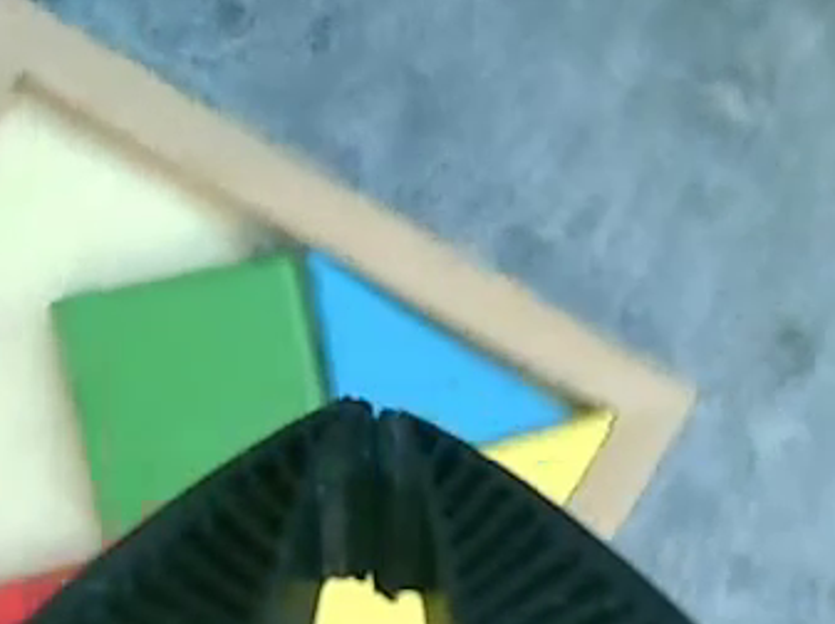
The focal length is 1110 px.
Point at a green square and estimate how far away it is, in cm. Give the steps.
Position in the image: (196, 365)
Edges: (79, 420), (317, 362)
Size in the image = √((317 - 79)² + (420 - 362)²) = 245 px
True size ≈ 3.5 cm
Distance from the camera = focal length · true size / size in the image = 1110 · 3.5 / 245 = 15.9 cm
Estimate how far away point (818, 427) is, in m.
0.182
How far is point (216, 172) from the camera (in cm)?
16.1
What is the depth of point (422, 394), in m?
0.166
